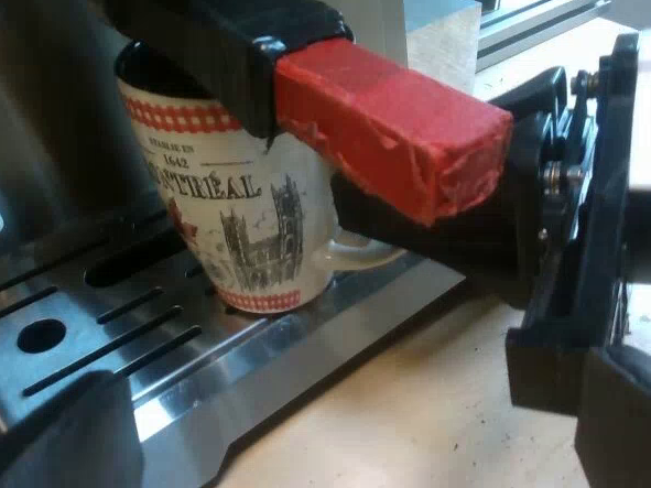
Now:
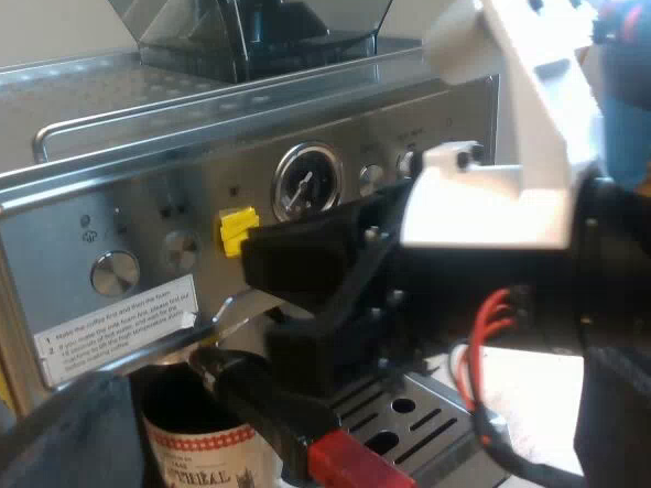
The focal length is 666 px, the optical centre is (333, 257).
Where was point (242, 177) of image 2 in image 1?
out of view
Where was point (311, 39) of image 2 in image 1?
out of view
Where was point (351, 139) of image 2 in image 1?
out of view
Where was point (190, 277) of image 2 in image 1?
out of view
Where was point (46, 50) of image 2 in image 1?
out of view
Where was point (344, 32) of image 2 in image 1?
out of view
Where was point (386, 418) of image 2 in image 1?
hidden
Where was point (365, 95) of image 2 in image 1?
out of view
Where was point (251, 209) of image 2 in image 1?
out of view
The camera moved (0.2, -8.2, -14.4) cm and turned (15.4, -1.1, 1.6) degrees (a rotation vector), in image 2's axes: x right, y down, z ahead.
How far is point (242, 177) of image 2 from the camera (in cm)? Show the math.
In image 1: out of view, so can't triangulate
Depth ≈ 30.1 cm
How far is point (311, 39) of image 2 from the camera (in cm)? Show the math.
In image 1: out of view, so can't triangulate
Depth ≈ 38.7 cm
